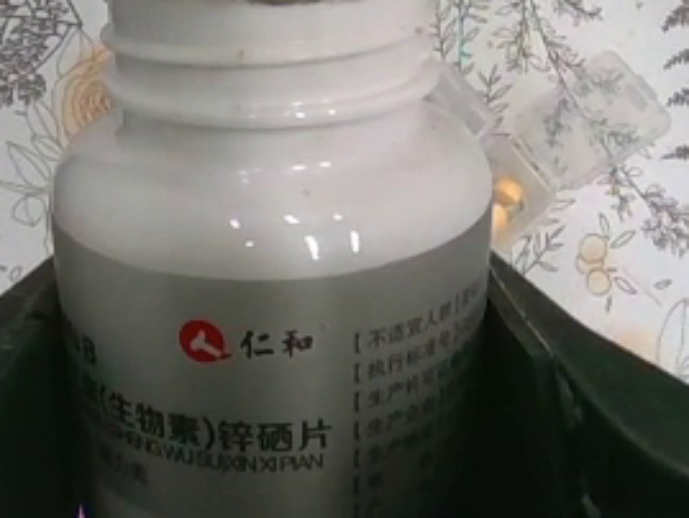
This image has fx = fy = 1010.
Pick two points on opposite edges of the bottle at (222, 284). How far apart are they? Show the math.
Actual size ~ 4.6 cm
Edges: (60, 284), (485, 284)
Size in pixels = 485 - 60 = 425 px
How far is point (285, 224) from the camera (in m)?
0.10
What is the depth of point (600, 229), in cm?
31.9
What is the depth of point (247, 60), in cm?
9.3
